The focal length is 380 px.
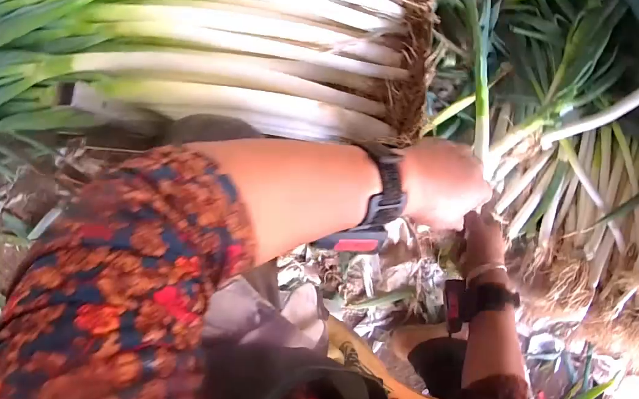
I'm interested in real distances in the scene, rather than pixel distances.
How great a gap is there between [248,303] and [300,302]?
0.103 m

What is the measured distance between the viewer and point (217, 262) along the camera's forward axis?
221mm

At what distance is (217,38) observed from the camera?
1.280ft

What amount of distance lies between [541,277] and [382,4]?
2.015ft

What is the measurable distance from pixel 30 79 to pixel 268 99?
29.1 cm

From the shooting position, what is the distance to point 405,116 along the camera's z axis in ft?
1.364

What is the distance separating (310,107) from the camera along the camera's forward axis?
42.2 cm

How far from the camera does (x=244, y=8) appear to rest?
15.24 inches

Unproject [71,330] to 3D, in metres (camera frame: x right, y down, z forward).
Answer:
(-0.095, 0.049, 0.115)

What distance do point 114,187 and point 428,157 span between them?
24.5 cm

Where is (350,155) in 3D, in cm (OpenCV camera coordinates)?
(2.3, -3.2, 27.0)

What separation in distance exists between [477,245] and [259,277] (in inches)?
12.79

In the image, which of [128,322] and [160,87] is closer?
[128,322]

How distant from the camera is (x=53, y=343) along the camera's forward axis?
10.7cm

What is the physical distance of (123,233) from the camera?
164 mm

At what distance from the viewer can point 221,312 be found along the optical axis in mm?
309

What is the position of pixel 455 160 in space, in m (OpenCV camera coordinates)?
(0.125, -0.038, 0.328)

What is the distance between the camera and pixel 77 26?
0.340 meters

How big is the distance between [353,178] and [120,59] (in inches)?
11.80
